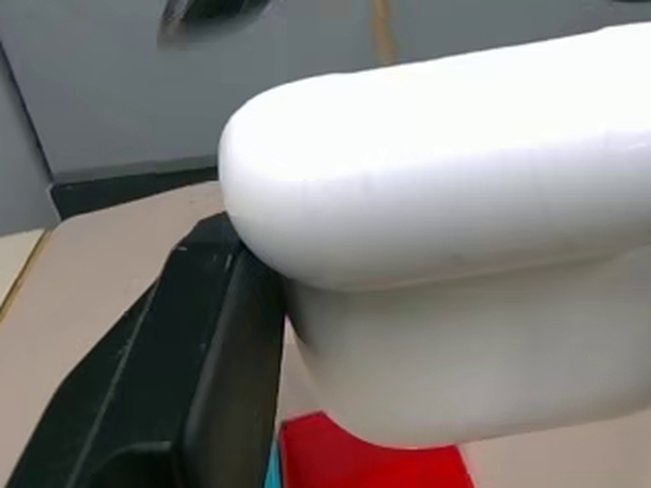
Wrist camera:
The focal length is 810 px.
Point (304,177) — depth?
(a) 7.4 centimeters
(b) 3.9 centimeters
a
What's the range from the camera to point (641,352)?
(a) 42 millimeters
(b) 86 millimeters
b
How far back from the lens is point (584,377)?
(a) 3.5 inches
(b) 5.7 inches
a
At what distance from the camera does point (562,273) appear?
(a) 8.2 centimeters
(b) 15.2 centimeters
a
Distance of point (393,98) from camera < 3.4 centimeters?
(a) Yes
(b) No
b
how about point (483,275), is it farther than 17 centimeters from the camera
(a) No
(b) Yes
a
